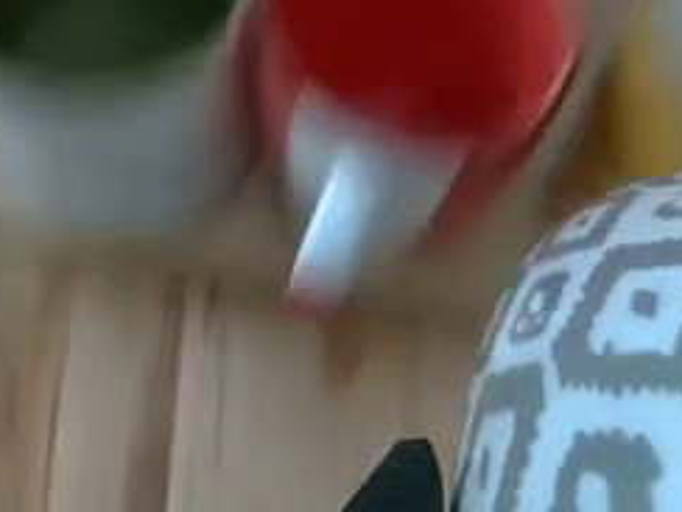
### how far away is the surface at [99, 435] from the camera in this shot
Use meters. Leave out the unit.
0.349

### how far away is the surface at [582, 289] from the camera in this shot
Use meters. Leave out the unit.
0.082

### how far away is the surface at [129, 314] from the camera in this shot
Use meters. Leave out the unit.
0.366

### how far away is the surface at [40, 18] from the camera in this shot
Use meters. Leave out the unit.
0.299

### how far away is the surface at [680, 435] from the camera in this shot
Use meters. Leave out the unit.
0.062

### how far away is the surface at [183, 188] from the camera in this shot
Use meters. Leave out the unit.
0.309

